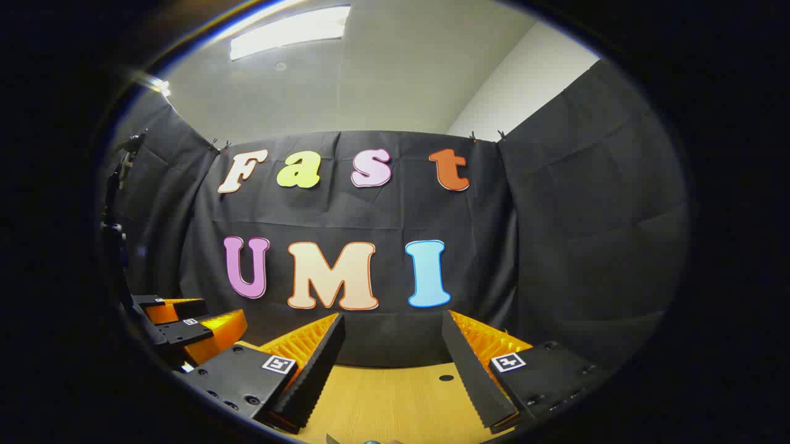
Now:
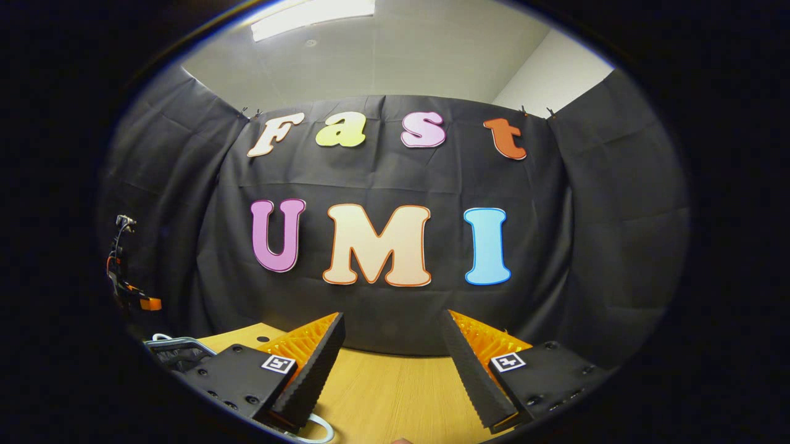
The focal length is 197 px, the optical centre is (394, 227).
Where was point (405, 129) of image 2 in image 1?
[355, 169]
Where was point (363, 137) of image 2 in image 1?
[317, 178]
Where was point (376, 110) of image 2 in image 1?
[331, 149]
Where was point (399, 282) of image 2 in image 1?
[350, 306]
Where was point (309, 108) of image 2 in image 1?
[272, 145]
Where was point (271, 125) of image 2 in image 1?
[239, 161]
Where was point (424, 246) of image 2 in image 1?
[371, 277]
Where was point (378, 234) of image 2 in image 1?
[330, 267]
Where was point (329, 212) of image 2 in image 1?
[290, 249]
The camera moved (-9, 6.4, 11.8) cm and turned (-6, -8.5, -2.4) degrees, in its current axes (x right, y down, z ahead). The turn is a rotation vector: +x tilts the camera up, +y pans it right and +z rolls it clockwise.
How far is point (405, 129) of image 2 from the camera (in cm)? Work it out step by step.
In image 1: (355, 169)
Lens distortion: too large to triangulate
Estimated depth: about 77.4 cm
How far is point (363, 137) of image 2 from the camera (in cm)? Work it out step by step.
In image 1: (317, 178)
Lens distortion: too large to triangulate
Estimated depth: about 76.6 cm
